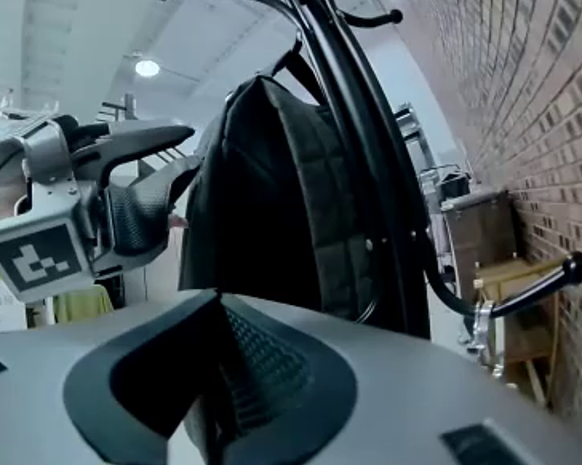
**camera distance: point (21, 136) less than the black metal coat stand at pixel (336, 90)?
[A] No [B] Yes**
B

